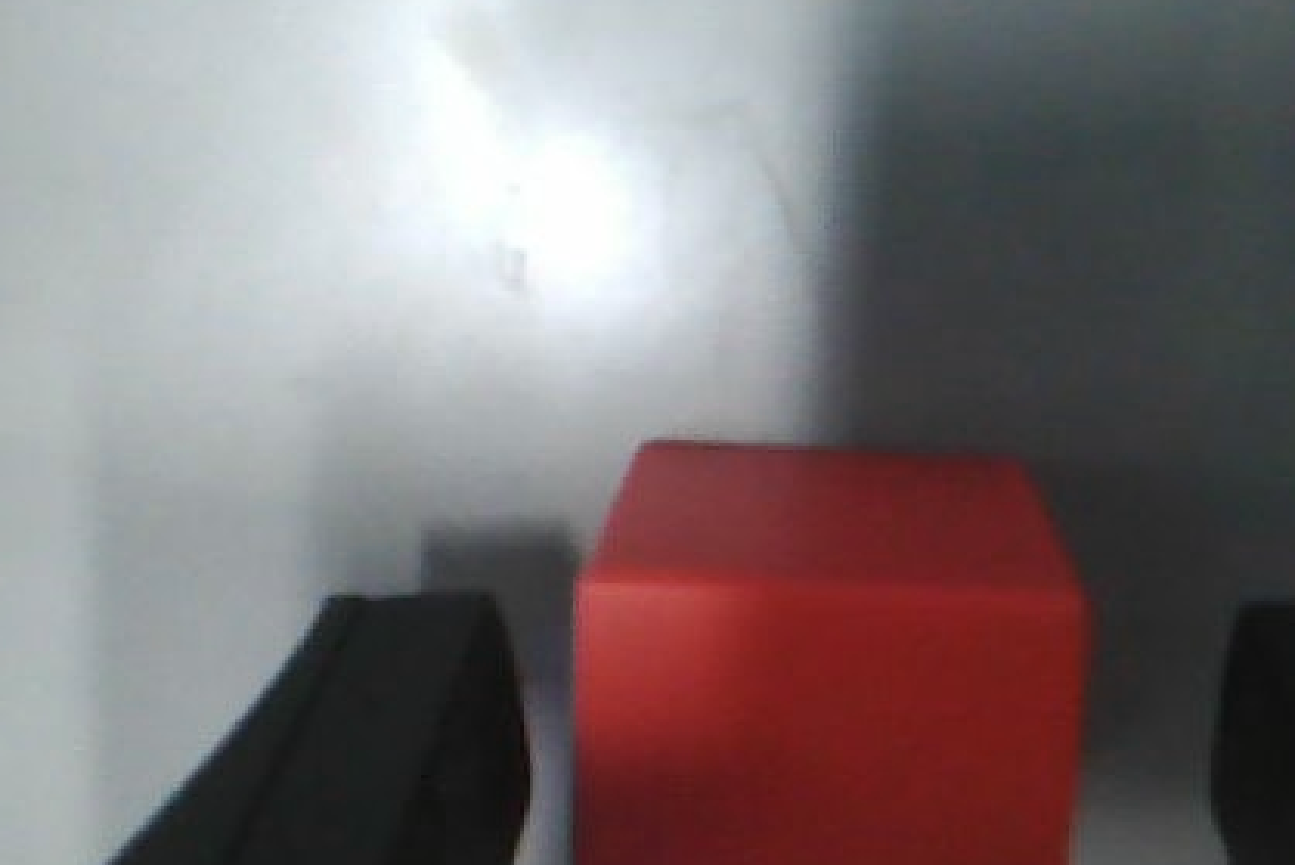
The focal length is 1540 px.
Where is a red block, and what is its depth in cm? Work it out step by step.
Location: (831, 640)
Endpoints: (579, 742), (1077, 758)
Size in the image = sqrt((1077 - 579)^2 + (758 - 742)^2) = 498 px
True size ≈ 3.7 cm
Depth = focal length * true size / size in the image = 1540 * 3.7 / 498 = 11.4 cm
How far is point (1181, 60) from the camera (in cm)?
14.0
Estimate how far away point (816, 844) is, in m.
0.114
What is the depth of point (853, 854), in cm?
11.4
